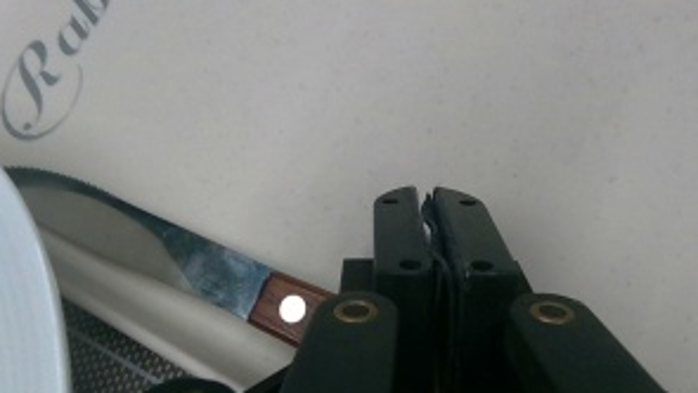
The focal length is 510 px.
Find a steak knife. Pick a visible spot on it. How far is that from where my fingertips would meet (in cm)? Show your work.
Where the fingertips would meet: pixel (436, 282), depth ≈ 11.2 cm
Steak knife: pixel (95, 221), depth ≈ 13.3 cm
Ahead = object depth - fingertip depth = 13.3 - 11.2 = 2.1 cm
Right of the fingertips ≈ -8.7 cm
Down from the fingertips ≈ -1.5 cm
Straight-line distance = sqrt(ahead^2 + right^2 + down^2) = sqrt(2.1^2 + (-8.7)^2 + (-1.5)^2) = 9.1 cm
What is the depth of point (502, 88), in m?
0.12
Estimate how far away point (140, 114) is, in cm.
14.2
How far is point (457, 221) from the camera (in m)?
0.09
